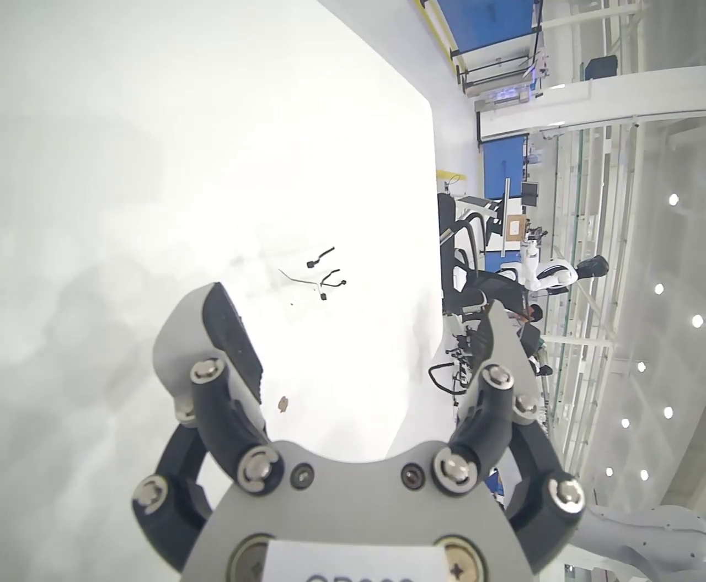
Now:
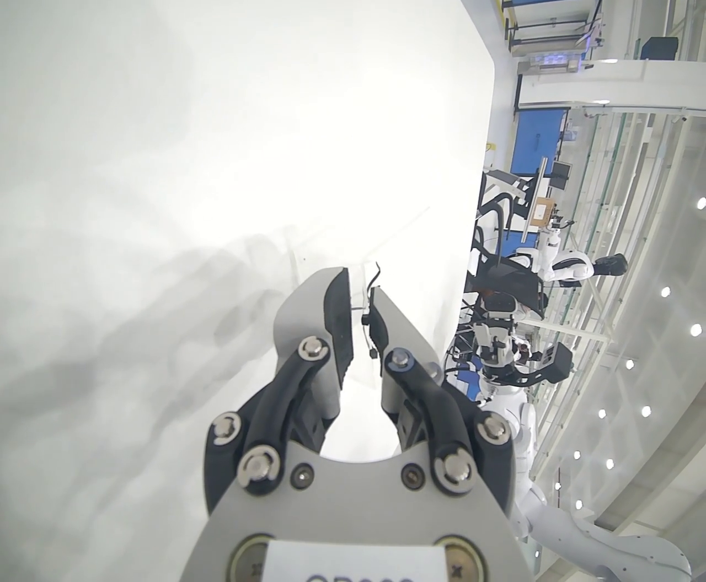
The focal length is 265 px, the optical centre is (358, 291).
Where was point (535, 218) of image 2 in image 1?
[512, 234]
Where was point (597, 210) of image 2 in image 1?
[574, 221]
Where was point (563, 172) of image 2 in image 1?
[532, 191]
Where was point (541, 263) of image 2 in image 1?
[525, 274]
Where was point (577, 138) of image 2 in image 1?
[542, 160]
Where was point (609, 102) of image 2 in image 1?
[564, 123]
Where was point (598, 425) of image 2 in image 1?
[624, 436]
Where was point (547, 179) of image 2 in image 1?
[518, 199]
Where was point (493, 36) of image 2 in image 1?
[445, 82]
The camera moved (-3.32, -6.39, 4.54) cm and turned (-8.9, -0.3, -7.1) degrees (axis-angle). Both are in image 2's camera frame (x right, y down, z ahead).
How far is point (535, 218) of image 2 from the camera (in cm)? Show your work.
In image 1: (512, 234)
Lens distortion: small
Without the rotation = (512, 234) rotated by (8.9, 0.3, 7.1) degrees = (529, 210)
Parallax in y = 210 - 218 = -8 px, too small to triangulate
Depth ≈ 220.8 cm
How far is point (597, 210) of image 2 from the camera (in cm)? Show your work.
In image 1: (574, 221)
Lens distortion: too large to triangulate
Depth ≈ 440.7 cm
